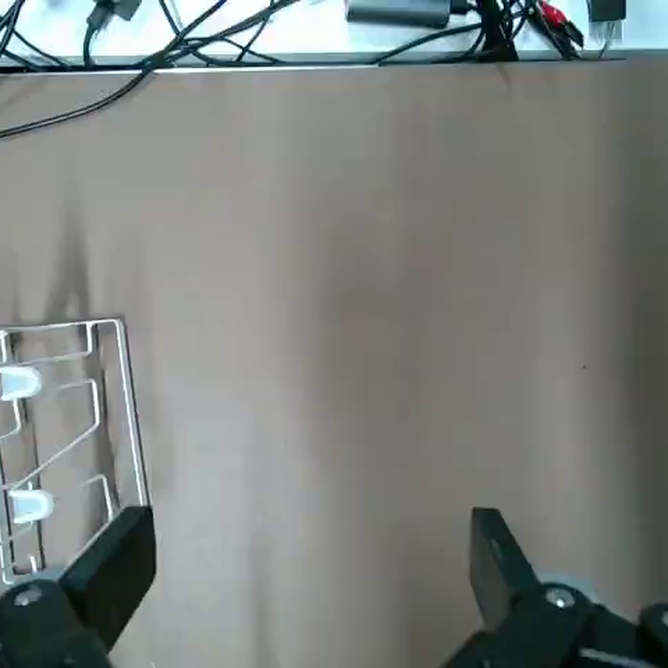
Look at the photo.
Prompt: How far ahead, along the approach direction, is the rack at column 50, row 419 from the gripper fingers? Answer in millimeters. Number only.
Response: 329

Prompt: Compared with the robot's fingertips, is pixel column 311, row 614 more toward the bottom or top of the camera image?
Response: bottom

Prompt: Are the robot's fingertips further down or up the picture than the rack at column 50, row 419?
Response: down

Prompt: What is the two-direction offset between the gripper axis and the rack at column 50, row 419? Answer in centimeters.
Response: left 26.9 / down 6.4

